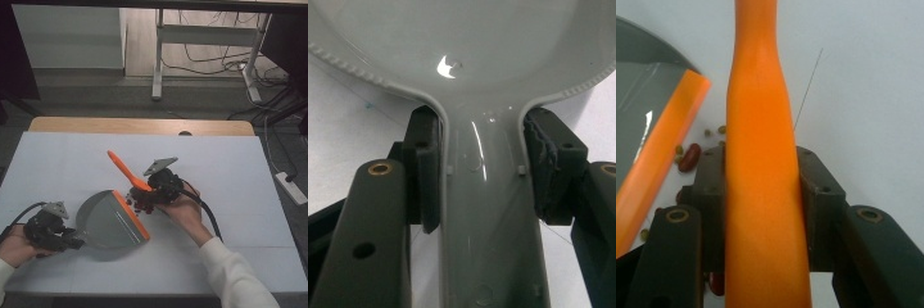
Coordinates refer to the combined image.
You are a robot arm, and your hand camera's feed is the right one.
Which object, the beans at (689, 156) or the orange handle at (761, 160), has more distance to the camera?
beans

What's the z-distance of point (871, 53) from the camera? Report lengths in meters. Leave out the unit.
0.212

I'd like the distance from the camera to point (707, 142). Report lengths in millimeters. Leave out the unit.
163

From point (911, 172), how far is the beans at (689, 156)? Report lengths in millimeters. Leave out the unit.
126

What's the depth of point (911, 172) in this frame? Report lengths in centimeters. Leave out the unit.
17.6

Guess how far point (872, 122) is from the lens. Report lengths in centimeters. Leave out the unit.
18.7

